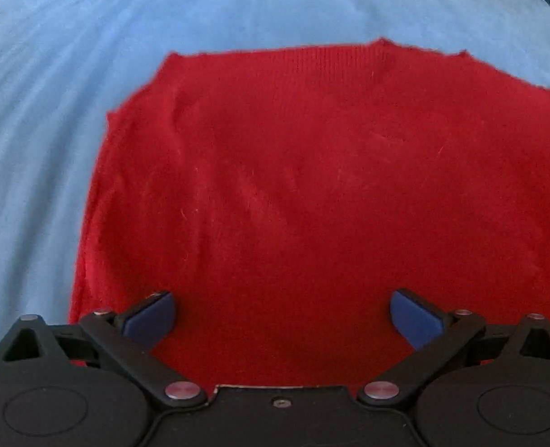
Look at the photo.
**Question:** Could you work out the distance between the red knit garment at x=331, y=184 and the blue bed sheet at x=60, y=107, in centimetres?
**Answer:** 20.9

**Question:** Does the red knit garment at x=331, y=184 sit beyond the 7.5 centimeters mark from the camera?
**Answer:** Yep

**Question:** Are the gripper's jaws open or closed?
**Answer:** Open, spread wide apart

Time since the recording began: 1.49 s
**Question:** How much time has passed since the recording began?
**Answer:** 1.49 s

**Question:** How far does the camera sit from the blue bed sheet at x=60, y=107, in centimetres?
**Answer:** 20.6

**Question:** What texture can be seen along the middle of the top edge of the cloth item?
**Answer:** It has a ribbed knit texture with fine vertical lines.

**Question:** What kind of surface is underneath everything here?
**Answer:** It is a light blue fabric surface, like a sheet, with soft creases.

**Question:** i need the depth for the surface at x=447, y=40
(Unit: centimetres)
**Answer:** 26.1

